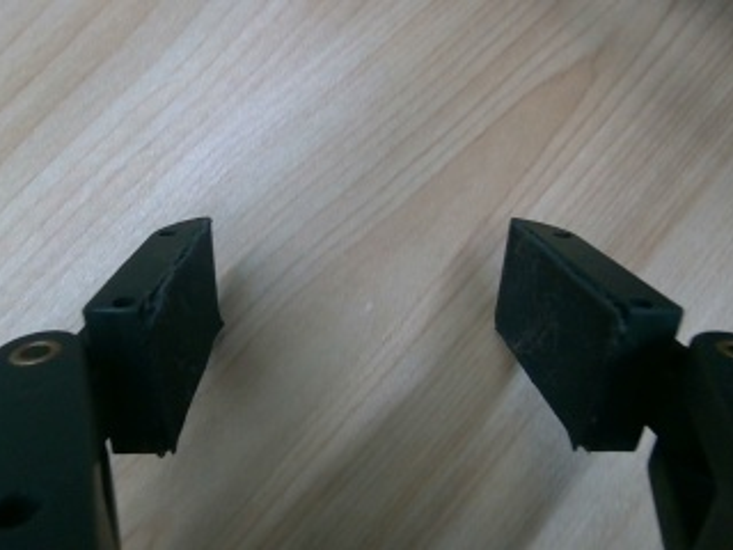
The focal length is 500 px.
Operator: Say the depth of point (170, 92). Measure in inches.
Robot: Roughly 4.6in
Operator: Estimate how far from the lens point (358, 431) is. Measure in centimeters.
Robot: Roughly 10.3cm
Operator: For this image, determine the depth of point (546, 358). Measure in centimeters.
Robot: Roughly 8.6cm
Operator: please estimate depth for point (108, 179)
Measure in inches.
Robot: Roughly 4.3in
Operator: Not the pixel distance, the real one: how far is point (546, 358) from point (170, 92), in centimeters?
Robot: Roughly 10.2cm
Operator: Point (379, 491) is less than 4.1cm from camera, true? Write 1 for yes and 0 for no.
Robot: 0
